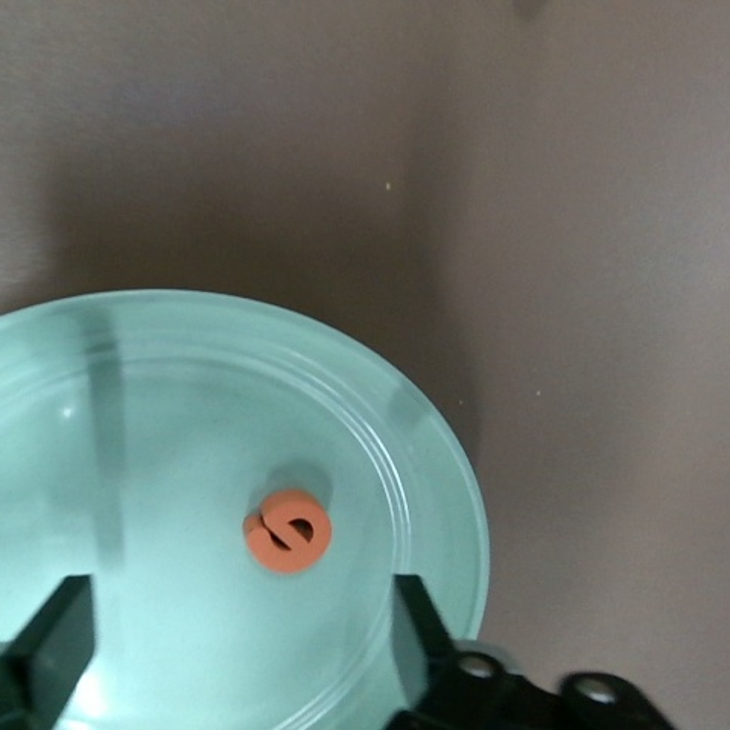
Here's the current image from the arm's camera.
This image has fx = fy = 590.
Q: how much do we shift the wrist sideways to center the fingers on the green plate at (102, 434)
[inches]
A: 1.5 in left, roughly.
